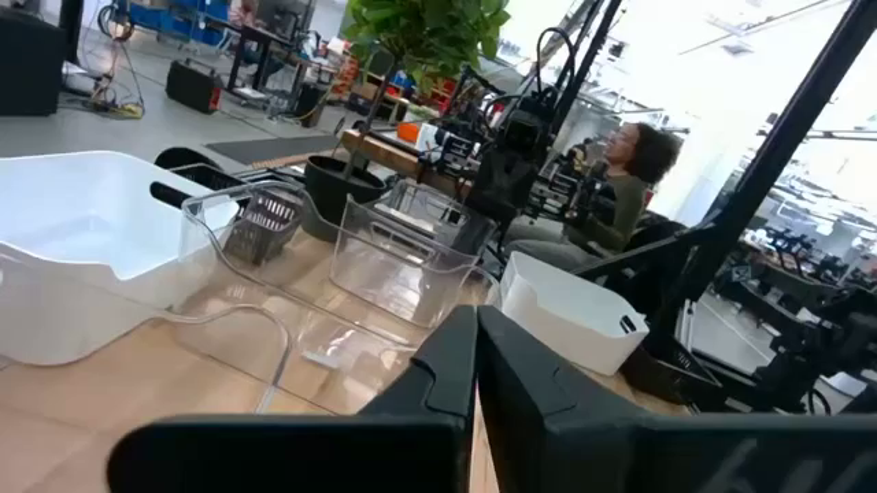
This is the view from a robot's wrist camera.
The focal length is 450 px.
### How far ahead of the fingertips, along the gripper's axis, is the opaque white rectangular plastic basket at (89, 232)? Roughly is fine. Tell me briefly.
271 mm forward.

### Horizontal alignment with the opaque white rectangular plastic basket at (89, 232) requires moving which way, left or right? Tell me briefly.
Left, no doubt.

